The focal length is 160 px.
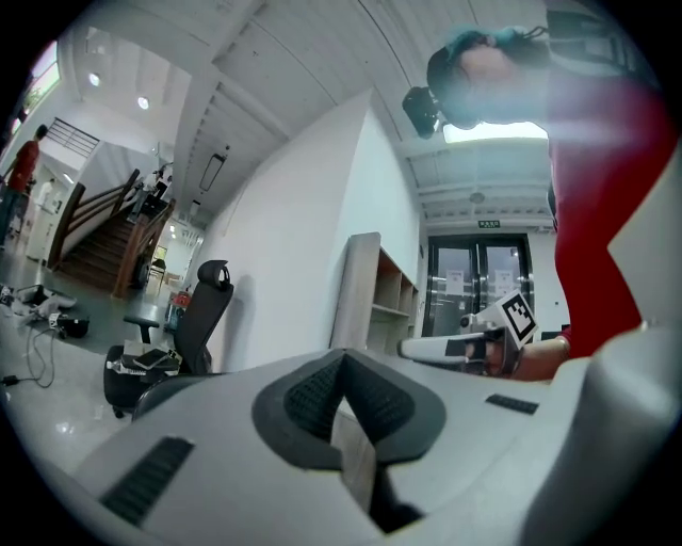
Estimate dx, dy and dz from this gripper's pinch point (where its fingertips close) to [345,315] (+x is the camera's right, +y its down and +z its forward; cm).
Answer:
(0.0, 9.3, 43.3)

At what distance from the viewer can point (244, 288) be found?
90.1 cm

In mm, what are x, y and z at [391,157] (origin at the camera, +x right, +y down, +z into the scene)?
(401, -963, 1141)

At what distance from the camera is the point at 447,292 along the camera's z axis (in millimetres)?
2550

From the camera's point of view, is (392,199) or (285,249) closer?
(285,249)

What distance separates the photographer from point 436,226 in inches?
101.12

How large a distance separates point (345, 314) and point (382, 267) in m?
0.333

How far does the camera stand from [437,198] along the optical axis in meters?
1.928

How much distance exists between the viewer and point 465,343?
0.149 m

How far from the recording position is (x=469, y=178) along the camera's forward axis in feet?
5.018

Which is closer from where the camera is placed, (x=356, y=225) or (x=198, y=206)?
(x=356, y=225)

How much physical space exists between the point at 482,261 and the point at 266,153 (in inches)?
153.50

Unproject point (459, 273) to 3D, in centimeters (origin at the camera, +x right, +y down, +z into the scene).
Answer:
(208.1, 1.5, 251.0)

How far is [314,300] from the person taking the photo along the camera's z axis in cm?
54.1

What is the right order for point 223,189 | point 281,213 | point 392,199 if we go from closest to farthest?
point 281,213 < point 392,199 < point 223,189

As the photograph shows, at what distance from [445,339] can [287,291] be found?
596 mm

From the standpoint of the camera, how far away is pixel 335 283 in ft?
1.869

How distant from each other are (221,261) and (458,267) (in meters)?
3.292

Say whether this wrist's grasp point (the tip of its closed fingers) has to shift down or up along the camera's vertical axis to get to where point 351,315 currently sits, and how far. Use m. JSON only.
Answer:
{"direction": "down", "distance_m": 0.090}

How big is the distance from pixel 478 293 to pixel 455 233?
1.163m

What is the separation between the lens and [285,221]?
839 mm

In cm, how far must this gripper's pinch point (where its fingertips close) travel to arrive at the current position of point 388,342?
103.1

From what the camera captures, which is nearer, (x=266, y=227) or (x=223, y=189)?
(x=266, y=227)

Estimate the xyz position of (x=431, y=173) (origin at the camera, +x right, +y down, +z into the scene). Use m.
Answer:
(1.082, -1.230, 1.655)

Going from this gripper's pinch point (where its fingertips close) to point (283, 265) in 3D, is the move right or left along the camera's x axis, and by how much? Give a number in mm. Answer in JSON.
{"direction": "left", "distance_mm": 281}

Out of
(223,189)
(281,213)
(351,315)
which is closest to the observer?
(351,315)

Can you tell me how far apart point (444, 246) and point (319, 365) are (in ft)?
10.894
